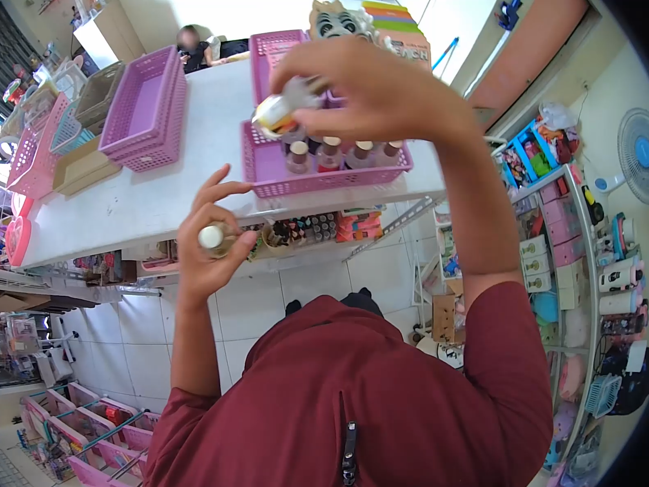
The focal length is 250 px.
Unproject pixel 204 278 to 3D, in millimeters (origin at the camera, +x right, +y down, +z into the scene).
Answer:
(-131, 40, 253)

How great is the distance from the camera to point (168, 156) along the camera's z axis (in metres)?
0.36

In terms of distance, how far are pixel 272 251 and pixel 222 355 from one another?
2.888ft

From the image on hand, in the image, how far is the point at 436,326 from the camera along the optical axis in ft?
2.99

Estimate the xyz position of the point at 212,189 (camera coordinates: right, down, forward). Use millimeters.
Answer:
(-127, -62, 263)

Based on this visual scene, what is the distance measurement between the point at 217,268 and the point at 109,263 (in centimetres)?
71.4

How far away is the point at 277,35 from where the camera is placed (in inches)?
15.66

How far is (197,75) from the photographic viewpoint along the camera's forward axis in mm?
432

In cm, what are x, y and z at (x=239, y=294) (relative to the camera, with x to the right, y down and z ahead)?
(-47.6, 29.5, 135.3)

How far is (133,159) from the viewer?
323 mm

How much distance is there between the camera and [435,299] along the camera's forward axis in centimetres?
93.5

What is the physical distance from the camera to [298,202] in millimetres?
391

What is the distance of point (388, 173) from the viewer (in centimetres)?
37.0

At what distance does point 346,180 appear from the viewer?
373 mm
